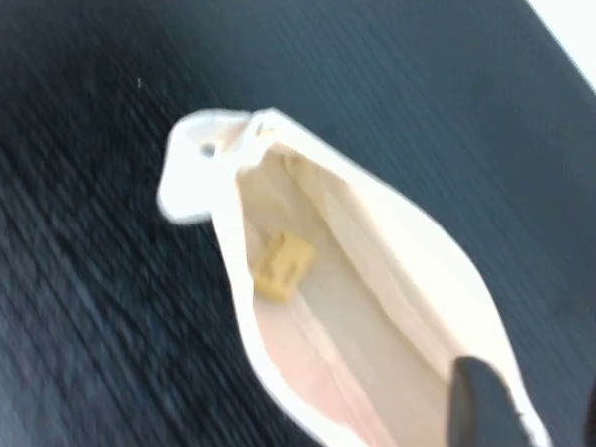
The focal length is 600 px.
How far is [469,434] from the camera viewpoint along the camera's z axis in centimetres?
8.7

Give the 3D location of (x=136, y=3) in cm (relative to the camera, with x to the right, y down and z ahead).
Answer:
(-7.9, -10.7, 29.6)

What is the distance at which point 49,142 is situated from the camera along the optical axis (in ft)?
0.929

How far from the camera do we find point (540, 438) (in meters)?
0.278

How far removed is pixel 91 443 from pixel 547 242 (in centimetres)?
23.0

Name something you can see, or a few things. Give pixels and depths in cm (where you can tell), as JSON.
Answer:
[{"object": "eraser", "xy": [281, 266], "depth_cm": 27.2}, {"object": "open pencil case", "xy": [386, 285]}]

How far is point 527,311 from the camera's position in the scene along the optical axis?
0.936ft

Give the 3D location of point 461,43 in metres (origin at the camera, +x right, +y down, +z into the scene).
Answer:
(0.082, -0.090, 0.302)

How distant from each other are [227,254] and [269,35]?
111 millimetres

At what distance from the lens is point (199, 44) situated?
0.297 m

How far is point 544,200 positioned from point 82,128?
0.223 meters

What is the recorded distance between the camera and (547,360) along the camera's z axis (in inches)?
11.15

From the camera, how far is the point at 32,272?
27.4 cm

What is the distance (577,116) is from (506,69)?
42 mm

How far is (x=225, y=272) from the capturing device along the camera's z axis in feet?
0.916
